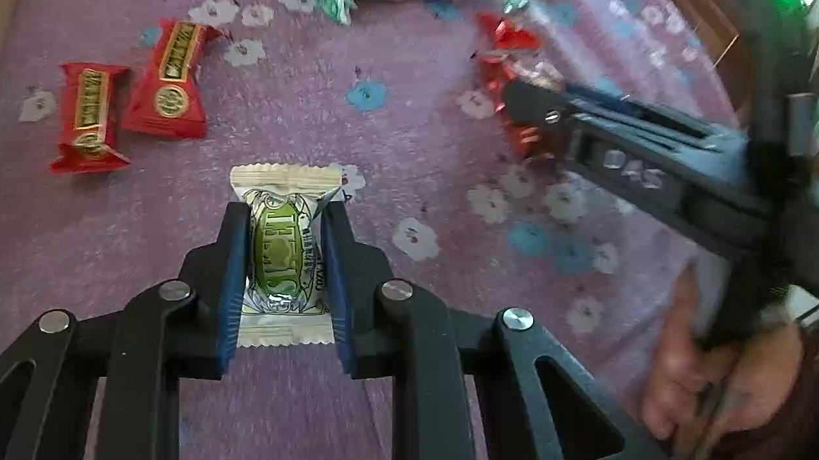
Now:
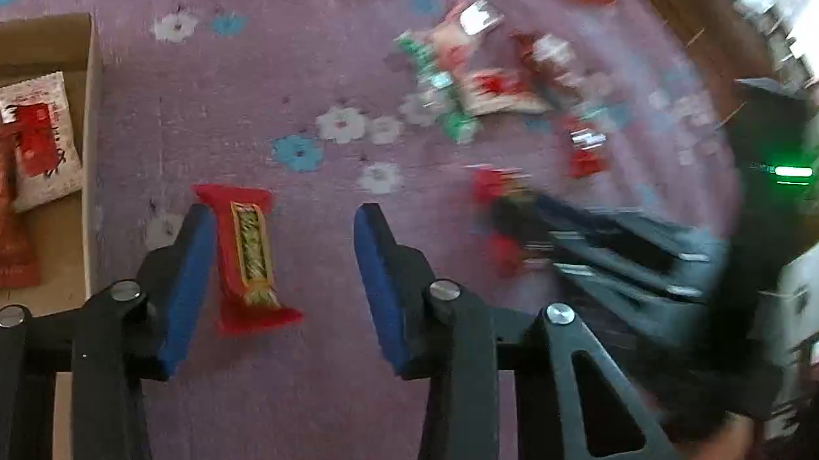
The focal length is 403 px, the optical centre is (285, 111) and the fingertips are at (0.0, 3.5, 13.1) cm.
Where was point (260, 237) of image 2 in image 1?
[99, 94]
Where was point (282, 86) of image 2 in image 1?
out of view
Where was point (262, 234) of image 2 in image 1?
[102, 91]
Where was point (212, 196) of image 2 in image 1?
[72, 67]
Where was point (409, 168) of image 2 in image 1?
[279, 44]
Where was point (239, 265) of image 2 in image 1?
[75, 117]
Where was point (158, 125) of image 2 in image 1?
[50, 32]
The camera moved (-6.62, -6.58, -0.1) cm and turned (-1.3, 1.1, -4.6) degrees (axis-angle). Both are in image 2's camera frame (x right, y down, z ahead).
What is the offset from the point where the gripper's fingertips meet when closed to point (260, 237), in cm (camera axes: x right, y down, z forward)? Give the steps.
In image 1: (99, 94)
Lens distortion: small
Without the rotation = (99, 94) rotated by (1.3, -1.1, 4.6) degrees = (92, 69)
Parallax in x = 92 − 260 = -168 px
Pixels from centre = 92 − 285 = -193 px
Depth = (focal length × move right − pixels from centre × move ahead) / parallax = (403 × (-6.62) − (-193) × (-0.1)) / (-168) = (-2667.86 − 19.3) / (-168) = -2687.16 / (-168) = 16.0 cm
Right of the camera ≈ -1.0 cm
Down from the camera ≈ 5.2 cm
From the fingertips = (right, down, depth) − fingertips = (-1.0, 5.2, 16.0) − (0.0, 3.5, 13.1) = (-1.0, 1.7, 2.9) cm
Between the fingers? no
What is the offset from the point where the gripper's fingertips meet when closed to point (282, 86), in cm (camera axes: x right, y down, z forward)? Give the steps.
In image 1: out of view, so can't triangulate
Depth by eye ≈ 21.2 cm
Right of the camera = (x − centre x) × depth / focal length = (282 − 285) × 21.2 / 403 = -0.2 cm
Down from the camera = (y − centre y) × depth / focal length = (86 − 111) × 21.2 / 403 = -1.3 cm
From the fingertips = (right, down, depth) − fingertips = (-0.2, -1.3, 21.2) − (0.0, 3.5, 13.1) = (-0.2, -4.8, 8.1) cm
Between the fingers? no
